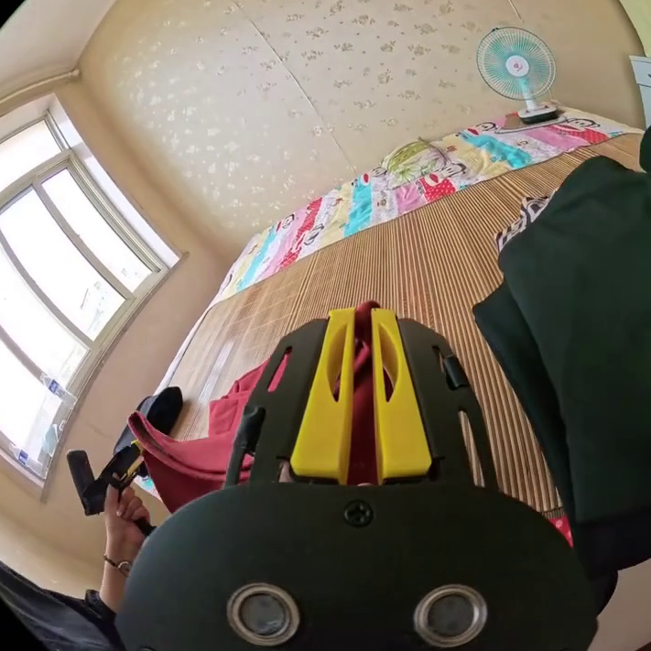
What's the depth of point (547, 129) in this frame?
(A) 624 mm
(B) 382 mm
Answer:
(A) 624 mm
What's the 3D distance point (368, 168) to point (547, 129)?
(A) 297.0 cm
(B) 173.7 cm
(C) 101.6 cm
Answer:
(C) 101.6 cm
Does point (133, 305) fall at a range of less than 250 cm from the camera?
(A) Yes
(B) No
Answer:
(A) Yes
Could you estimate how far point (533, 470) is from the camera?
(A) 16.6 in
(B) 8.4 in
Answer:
(B) 8.4 in
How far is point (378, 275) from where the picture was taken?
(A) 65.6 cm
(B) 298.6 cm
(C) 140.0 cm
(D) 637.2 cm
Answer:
(A) 65.6 cm
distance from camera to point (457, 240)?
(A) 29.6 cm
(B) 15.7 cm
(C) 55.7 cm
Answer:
(C) 55.7 cm
